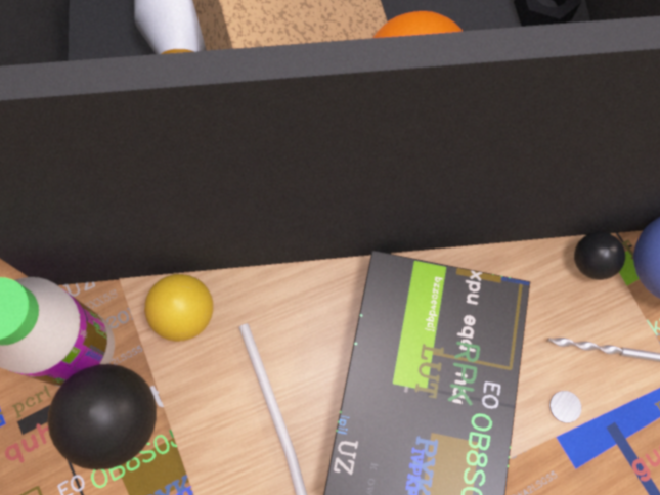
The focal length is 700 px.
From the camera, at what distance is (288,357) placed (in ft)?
1.404

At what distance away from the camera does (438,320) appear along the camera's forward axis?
410 mm

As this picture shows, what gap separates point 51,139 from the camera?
0.870 ft

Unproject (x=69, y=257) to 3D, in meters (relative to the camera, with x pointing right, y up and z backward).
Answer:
(-0.146, -0.005, -0.394)

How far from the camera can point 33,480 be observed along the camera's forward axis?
16.07 inches

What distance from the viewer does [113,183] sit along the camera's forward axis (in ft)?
1.009

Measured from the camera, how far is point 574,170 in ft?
1.130

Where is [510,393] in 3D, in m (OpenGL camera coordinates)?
(0.102, -0.083, -0.397)

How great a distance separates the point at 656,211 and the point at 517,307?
104 millimetres

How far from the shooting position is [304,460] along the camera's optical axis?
41.0 cm

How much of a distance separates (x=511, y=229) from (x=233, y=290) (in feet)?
0.577

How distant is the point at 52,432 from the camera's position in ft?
1.213

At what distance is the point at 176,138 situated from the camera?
0.274 m

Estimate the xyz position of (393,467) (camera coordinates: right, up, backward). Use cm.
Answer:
(3.5, -12.1, -38.5)
